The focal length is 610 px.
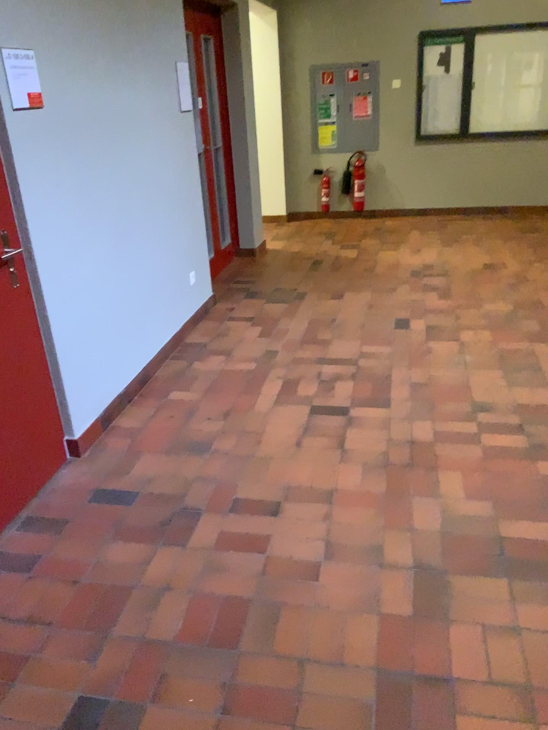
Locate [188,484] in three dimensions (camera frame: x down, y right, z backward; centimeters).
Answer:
(54, -35, -255)

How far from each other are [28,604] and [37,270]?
4.09 ft

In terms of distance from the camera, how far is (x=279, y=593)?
1966 millimetres

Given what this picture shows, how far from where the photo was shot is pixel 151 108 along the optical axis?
348cm

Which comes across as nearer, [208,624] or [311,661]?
[311,661]

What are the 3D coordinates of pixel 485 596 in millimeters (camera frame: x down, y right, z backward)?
(750, 666, -1900)

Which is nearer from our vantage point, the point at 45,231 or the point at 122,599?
the point at 122,599

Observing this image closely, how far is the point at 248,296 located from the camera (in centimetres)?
480

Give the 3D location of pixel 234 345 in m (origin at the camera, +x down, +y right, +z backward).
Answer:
(-0.08, -0.25, -3.92)

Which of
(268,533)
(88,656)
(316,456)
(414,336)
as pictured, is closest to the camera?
(88,656)

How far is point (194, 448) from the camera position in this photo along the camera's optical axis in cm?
281

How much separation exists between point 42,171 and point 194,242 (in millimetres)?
1785

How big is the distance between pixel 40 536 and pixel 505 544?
1.70 meters

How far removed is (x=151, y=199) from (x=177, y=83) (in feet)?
2.91

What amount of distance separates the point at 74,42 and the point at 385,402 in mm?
2211

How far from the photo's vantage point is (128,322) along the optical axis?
3283mm

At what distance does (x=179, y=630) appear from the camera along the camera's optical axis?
185 centimetres

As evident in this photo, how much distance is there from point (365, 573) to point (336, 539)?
0.19m

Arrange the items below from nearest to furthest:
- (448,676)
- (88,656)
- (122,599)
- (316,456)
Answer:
(448,676)
(88,656)
(122,599)
(316,456)

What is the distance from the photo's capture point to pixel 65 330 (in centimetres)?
266

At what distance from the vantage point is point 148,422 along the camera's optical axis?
3.04m

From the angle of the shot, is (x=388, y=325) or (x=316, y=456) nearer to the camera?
(x=316, y=456)

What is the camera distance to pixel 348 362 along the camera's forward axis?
3.58 metres
